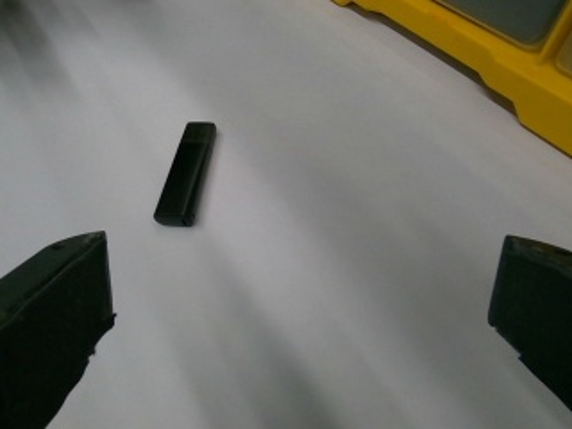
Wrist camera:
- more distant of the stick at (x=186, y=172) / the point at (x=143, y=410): The stick at (x=186, y=172)
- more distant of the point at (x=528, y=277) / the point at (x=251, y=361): The point at (x=251, y=361)
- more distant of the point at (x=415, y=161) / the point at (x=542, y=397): The point at (x=415, y=161)
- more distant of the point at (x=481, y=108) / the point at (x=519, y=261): The point at (x=481, y=108)
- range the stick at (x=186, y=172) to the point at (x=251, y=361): 93 millimeters
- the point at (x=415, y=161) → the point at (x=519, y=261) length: 116 millimeters
